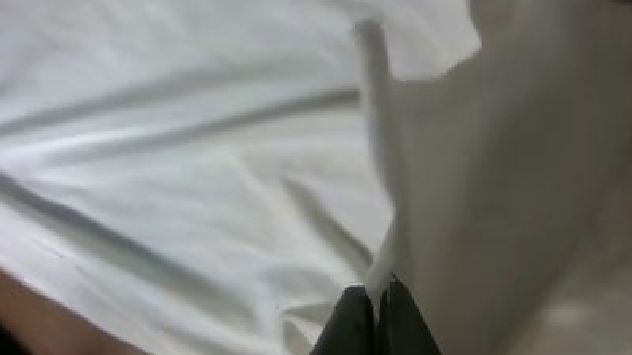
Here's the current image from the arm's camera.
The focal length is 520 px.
Prompt: Report the depth difference of the shirt at (190, 88) with respect to the spot at pixel (319, 2). Give it in mm. Roughly is fine. Leave out the unit.
Response: 45

